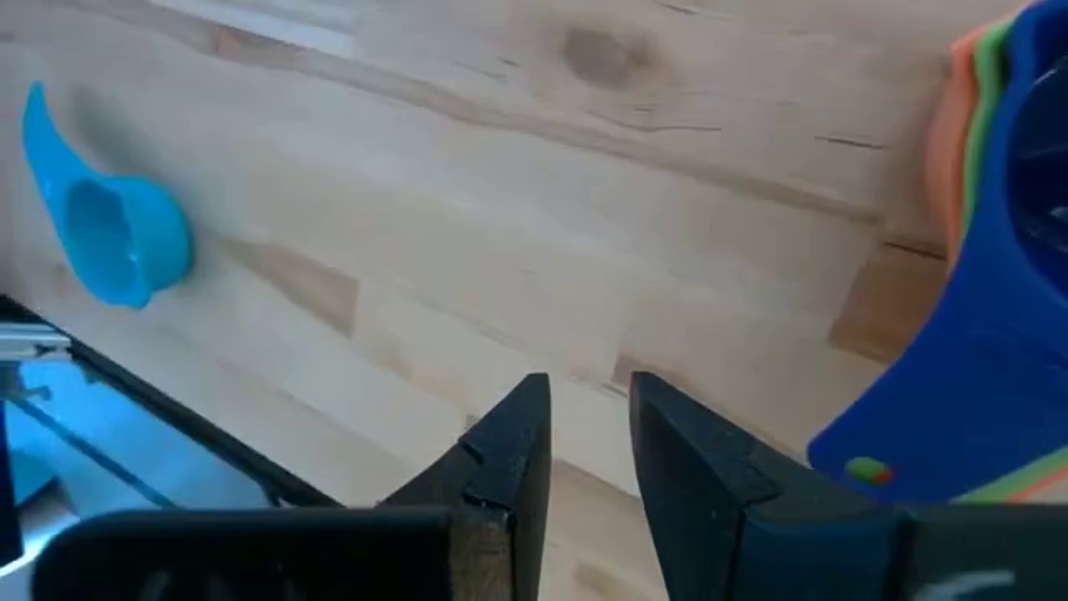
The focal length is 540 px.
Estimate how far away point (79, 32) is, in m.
0.295
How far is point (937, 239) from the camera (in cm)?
15.9
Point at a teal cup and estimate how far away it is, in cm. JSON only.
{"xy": [109, 234], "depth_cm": 28.2}
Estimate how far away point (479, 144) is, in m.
0.212
